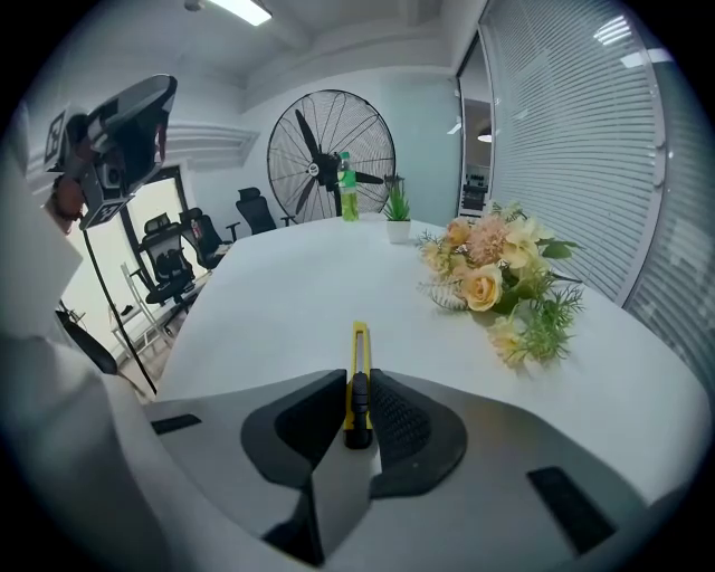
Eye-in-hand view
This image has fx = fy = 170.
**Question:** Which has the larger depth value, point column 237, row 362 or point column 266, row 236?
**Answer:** point column 266, row 236

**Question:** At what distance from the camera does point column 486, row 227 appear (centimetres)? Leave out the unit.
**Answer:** 16.6

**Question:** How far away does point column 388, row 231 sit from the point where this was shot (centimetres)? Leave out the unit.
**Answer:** 34.3

